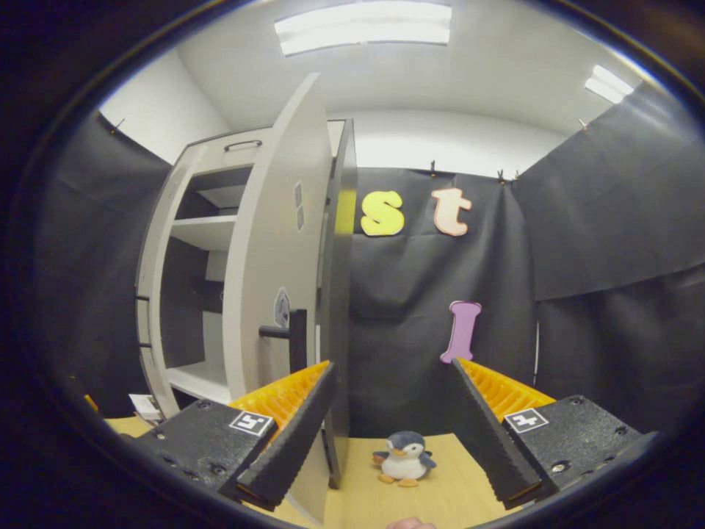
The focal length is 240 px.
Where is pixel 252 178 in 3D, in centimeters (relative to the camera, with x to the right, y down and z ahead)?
(-8.4, -7.9, 16.8)

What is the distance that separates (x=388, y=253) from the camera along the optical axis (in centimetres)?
97.4

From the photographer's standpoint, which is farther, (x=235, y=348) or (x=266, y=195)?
(x=266, y=195)

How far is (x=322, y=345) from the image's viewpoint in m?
0.390

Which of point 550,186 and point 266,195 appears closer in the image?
point 266,195

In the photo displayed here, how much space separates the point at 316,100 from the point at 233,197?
54.7 cm

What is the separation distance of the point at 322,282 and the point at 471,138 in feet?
4.910

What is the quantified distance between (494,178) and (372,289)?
93.3 cm

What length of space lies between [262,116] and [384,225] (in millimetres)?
1846

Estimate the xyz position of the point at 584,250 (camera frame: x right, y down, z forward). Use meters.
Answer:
(0.836, -0.067, 0.539)

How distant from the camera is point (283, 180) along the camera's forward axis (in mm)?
212

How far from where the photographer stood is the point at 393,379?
2.852ft

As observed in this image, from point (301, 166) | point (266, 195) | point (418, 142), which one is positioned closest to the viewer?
point (266, 195)

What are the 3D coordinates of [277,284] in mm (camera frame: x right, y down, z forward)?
(-74, 22, 221)

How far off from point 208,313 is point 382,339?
27.30 inches

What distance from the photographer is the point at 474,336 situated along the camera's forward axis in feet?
2.768

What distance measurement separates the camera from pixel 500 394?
0.264 feet

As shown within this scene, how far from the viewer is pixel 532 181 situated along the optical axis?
81.6cm

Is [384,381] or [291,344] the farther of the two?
[384,381]

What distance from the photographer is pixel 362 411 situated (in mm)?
859

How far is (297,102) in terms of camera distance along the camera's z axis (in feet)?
0.648

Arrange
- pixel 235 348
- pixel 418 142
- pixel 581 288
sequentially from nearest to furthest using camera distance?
pixel 235 348
pixel 581 288
pixel 418 142

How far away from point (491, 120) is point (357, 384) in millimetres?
2159
